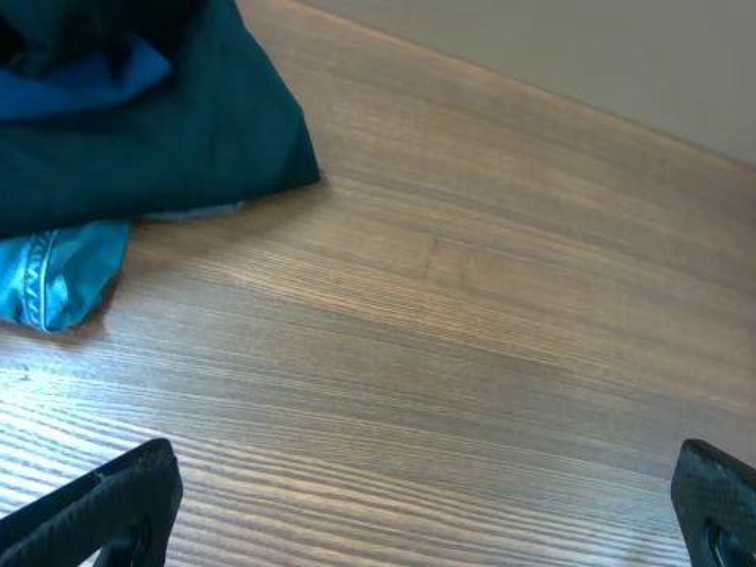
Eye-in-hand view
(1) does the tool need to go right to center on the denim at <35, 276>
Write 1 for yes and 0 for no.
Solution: 0
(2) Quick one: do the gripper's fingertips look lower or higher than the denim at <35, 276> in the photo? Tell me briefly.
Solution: The gripper's fingertips are lower in the photo.
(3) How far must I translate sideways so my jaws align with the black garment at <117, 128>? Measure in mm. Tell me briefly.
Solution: Roughly 209mm left for the black garment at <117, 128>.
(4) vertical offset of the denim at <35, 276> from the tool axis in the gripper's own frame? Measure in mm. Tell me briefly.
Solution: Move the gripper 60mm down.
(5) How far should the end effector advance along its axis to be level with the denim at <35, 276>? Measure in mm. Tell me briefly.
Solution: That'd be 209mm.
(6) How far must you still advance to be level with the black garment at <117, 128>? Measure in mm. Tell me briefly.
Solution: 277mm in the pointing direction.
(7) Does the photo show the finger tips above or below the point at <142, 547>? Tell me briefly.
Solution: The finger tips appear above the point at <142, 547> in the photo.
